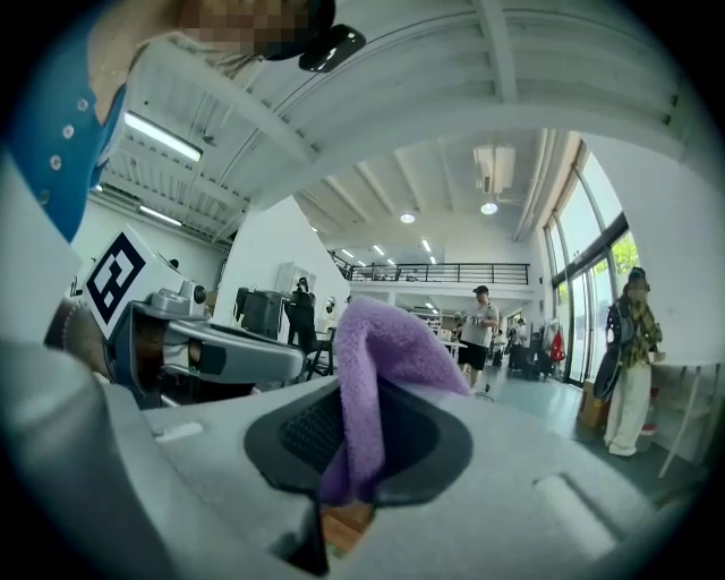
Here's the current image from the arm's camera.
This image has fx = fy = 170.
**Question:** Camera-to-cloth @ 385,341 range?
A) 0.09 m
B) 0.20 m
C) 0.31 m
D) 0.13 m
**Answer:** A

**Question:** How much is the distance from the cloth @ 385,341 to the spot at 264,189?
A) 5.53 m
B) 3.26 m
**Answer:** B

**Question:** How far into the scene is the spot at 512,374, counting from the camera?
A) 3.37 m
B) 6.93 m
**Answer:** A

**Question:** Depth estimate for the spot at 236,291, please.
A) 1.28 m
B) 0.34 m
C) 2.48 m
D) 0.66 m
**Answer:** C

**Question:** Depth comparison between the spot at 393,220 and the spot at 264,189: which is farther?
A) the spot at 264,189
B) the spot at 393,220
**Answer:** B

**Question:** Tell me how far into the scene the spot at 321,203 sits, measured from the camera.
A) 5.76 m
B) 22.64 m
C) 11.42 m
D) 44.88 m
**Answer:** A

